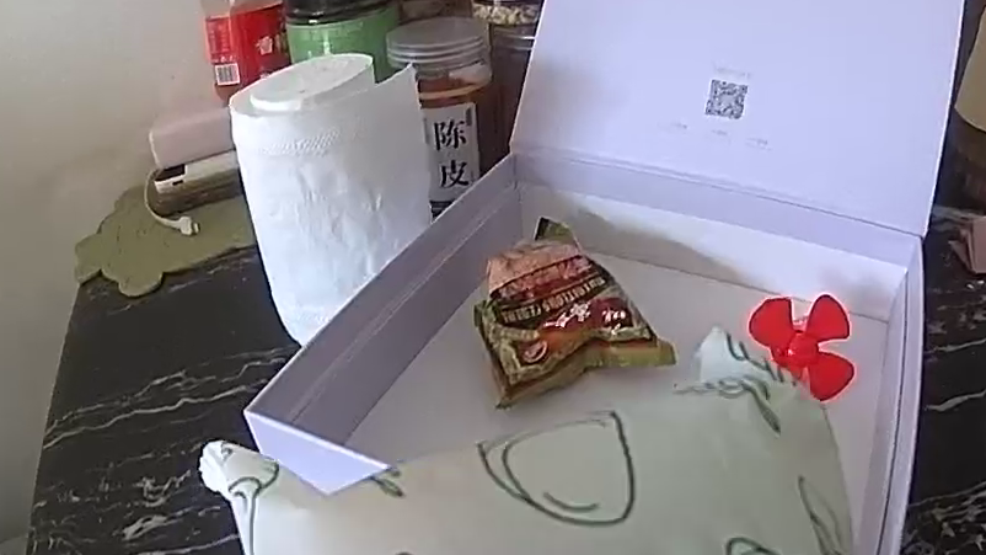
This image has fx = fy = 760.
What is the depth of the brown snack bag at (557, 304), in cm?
33.7
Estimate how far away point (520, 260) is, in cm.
33.8
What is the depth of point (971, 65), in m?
0.429
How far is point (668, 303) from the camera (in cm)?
38.7
